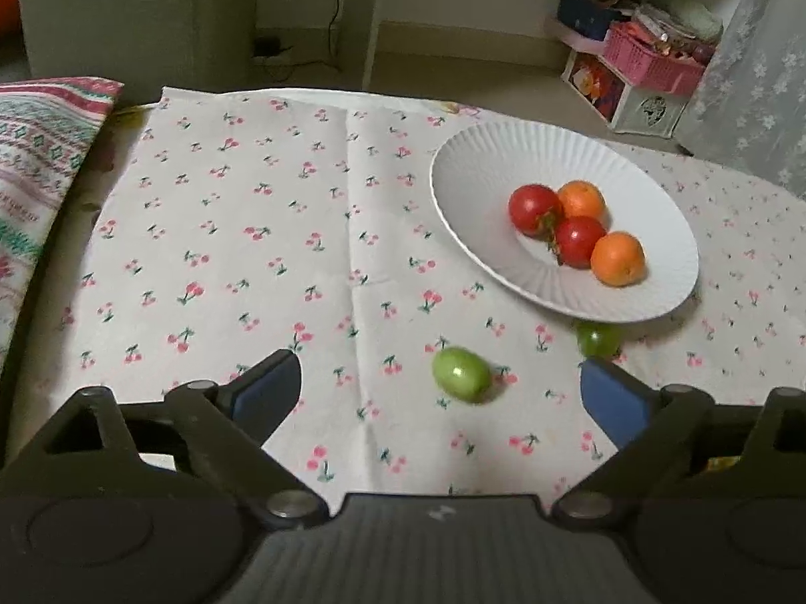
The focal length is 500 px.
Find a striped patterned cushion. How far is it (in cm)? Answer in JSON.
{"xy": [35, 139], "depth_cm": 26.6}
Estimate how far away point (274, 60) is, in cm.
113.7
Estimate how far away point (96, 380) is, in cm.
22.0
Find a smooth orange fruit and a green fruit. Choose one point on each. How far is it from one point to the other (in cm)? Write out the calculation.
Smooth orange fruit: pixel (617, 262), depth ≈ 31.2 cm
Green fruit: pixel (465, 377), depth ≈ 25.7 cm
Difference across the image ≈ 11.8 cm
Depth difference = 31.2 − 25.7 = 5.5 cm
Total distance = √(difference across the image² + depth difference²) = √(11.8² + 5.5²) = 13.0 cm
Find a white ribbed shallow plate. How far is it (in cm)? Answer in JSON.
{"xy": [480, 166], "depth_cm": 38.1}
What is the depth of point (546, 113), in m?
1.29
